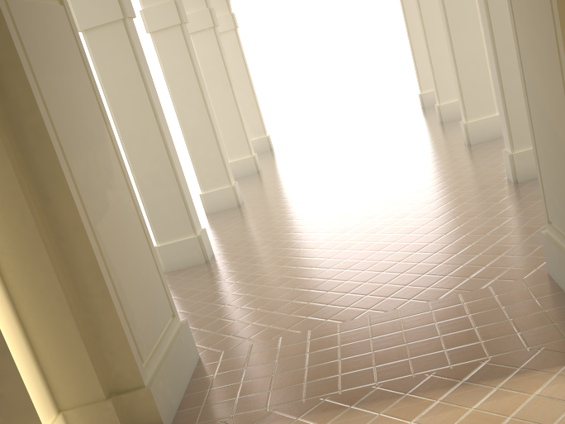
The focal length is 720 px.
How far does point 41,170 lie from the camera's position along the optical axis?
17.7ft

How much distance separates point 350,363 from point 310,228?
518 centimetres

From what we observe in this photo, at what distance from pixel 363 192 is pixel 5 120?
26.2ft

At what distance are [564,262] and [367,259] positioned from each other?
307 centimetres

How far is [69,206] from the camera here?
5.43 m

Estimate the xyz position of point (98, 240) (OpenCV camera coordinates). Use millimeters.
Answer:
(-1414, 230, 5649)

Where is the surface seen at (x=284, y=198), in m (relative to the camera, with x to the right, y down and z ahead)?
(0.04, -0.24, 14.04)

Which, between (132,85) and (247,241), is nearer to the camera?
(132,85)

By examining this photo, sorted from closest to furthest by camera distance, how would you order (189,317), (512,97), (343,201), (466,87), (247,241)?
(189,317), (512,97), (247,241), (343,201), (466,87)

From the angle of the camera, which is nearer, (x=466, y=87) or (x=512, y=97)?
(x=512, y=97)

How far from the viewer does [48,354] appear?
5.61 meters

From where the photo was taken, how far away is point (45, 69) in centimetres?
559

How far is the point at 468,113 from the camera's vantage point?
13.9m

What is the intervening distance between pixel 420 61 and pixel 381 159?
7006 millimetres

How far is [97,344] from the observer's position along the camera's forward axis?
5.67 m

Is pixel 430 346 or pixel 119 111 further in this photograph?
pixel 119 111

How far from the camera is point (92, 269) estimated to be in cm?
553

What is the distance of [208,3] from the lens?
1766 centimetres

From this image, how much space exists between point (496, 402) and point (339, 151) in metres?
13.4

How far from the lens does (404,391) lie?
5.32 metres

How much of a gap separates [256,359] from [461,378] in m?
2.18

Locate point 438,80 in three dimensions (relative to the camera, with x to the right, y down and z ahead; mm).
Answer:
(3731, -3115, 17574)

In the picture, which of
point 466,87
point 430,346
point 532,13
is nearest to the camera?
point 532,13
